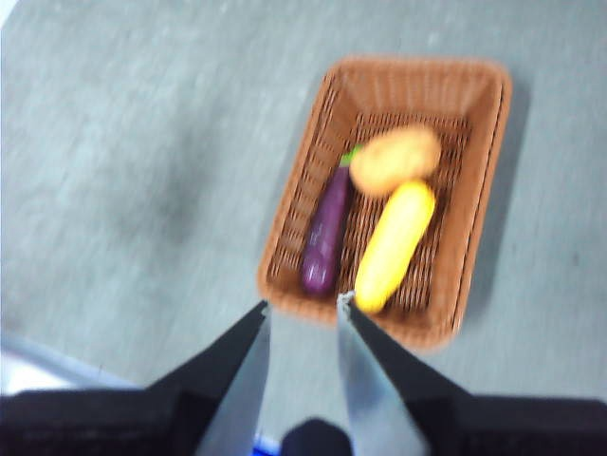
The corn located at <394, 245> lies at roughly 404 mm from the camera.
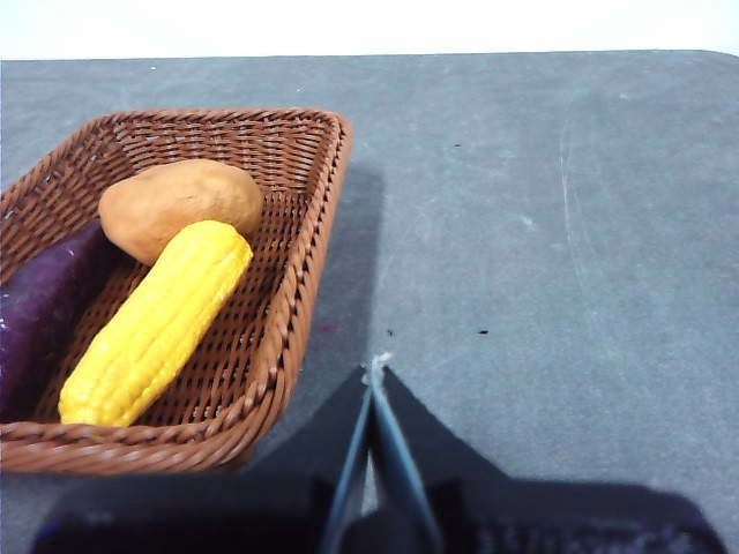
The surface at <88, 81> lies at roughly 628 mm from the camera.
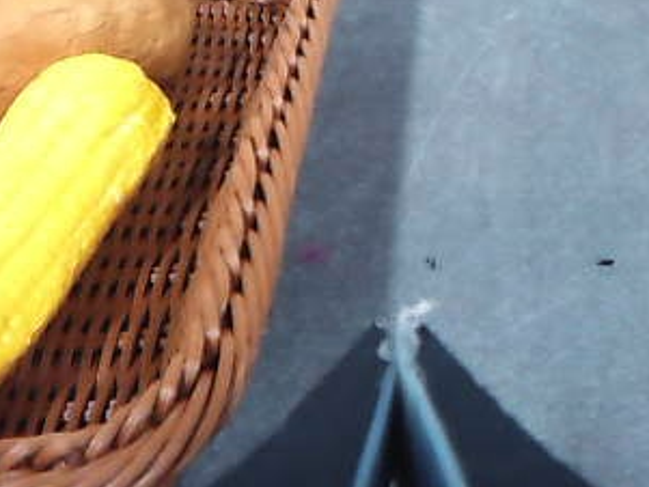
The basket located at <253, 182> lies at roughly 230 mm from the camera.
